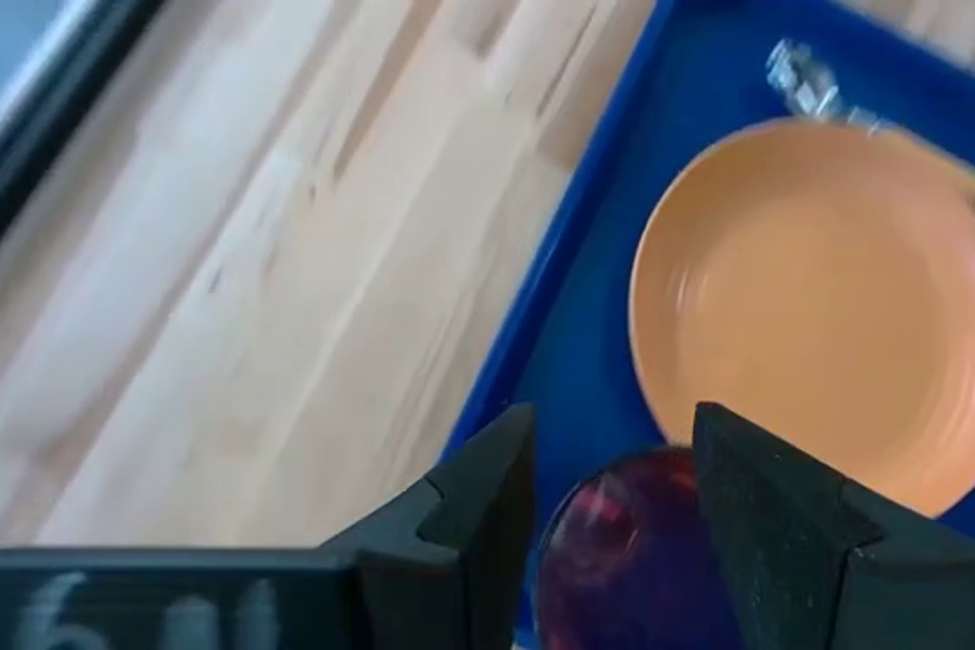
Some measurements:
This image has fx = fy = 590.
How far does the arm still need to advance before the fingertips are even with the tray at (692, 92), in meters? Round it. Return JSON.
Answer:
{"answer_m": 0.33}
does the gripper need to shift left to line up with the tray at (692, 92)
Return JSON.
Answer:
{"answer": false}
